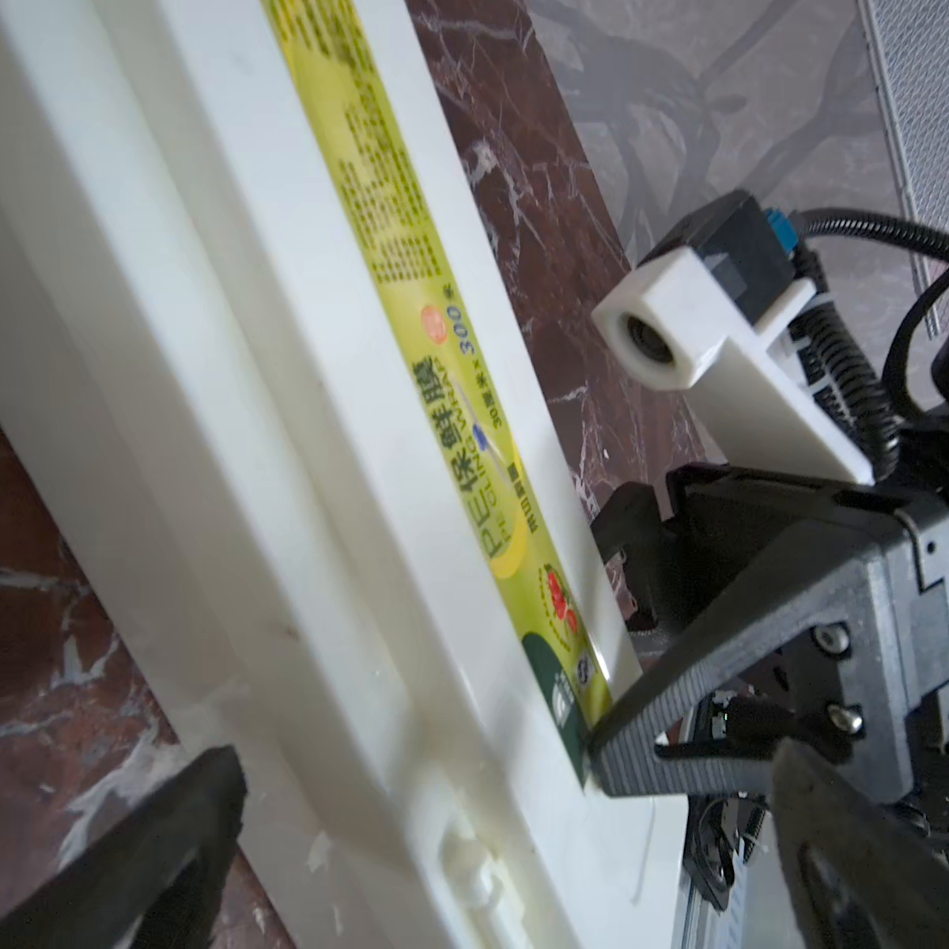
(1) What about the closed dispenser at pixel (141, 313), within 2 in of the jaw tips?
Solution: No
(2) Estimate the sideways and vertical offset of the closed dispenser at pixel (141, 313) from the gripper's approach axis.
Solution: 2.1 in left and 2.8 in up
